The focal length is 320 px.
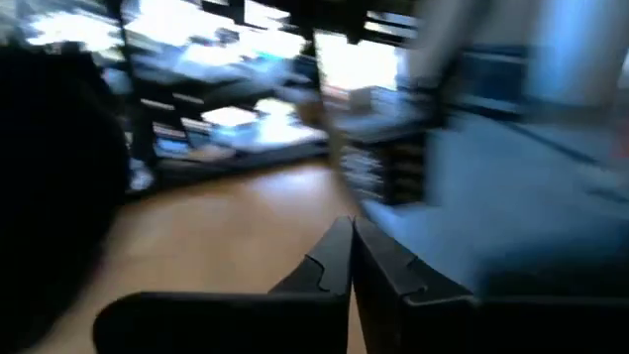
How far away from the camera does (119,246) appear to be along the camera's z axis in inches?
20.78

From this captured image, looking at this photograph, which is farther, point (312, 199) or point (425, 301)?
point (312, 199)

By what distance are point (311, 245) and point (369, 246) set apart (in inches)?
15.37

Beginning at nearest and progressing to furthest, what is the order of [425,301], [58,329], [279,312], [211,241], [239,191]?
[279,312], [425,301], [58,329], [211,241], [239,191]

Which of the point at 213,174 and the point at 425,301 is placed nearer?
the point at 425,301

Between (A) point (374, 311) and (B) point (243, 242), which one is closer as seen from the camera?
(A) point (374, 311)

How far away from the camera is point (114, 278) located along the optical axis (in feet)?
1.515

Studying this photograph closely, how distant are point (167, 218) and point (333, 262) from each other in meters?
0.578

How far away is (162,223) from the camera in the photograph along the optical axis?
57.0cm

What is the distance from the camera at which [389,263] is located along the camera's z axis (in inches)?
2.89

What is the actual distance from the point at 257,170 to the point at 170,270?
299 mm

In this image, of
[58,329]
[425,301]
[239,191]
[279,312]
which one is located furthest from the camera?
[239,191]

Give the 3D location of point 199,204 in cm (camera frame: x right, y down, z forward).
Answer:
(-21.7, 5.3, 60.8)

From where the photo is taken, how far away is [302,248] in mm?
462

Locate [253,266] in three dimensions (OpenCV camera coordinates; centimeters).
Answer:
(-8.5, 12.3, 44.3)

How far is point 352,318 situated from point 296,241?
15.6cm

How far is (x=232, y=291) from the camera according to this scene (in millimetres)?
408

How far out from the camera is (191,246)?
50.1 centimetres

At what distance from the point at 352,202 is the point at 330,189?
0.060 meters

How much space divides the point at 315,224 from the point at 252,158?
27.4 centimetres

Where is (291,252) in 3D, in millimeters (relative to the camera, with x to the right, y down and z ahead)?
(-32, 107, 456)

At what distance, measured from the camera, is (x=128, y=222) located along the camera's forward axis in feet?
1.933

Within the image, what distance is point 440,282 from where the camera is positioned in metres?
0.066
